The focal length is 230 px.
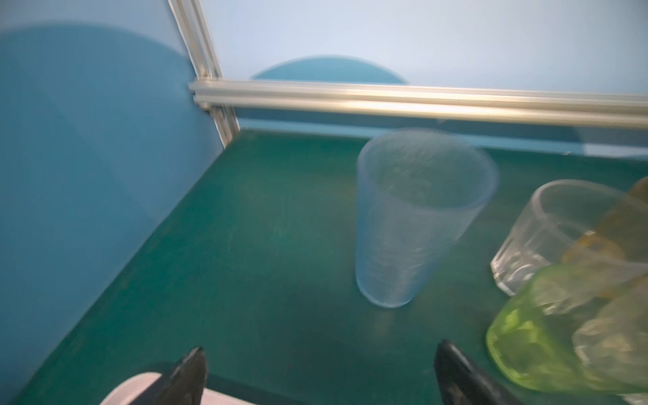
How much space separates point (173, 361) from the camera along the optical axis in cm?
20.5

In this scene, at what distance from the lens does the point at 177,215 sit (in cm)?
32.0

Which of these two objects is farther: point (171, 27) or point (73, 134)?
point (171, 27)

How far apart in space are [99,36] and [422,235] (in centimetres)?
41.4

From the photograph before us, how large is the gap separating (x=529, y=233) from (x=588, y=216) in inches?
2.76

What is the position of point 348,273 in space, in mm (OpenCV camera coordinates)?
(32, 53, 251)

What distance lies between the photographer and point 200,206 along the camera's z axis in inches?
13.01

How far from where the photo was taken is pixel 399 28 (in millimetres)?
311

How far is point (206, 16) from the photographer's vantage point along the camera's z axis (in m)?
0.346

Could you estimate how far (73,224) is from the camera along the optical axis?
0.257 meters

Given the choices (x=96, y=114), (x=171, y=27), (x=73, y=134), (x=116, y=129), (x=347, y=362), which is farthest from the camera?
(x=171, y=27)

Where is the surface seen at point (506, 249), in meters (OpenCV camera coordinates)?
(0.180, 0.025, 0.218)

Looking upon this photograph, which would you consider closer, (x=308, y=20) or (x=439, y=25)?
(x=439, y=25)

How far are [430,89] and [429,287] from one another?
27.1 centimetres

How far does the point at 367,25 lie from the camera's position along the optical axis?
31.6 cm

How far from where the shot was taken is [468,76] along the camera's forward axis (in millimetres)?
332

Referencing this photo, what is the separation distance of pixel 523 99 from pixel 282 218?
1.178 ft
